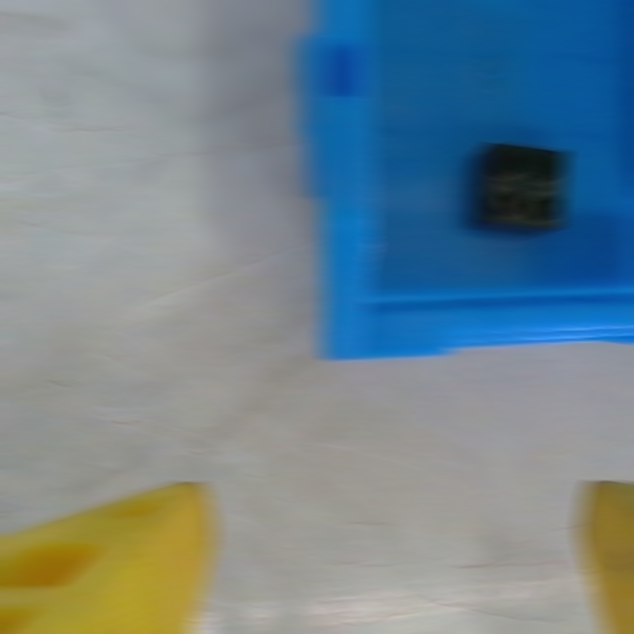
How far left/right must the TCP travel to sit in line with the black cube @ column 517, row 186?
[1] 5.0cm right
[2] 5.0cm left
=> 1
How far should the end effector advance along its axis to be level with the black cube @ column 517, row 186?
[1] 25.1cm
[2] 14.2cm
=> 2
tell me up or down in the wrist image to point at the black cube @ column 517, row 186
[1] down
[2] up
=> 2
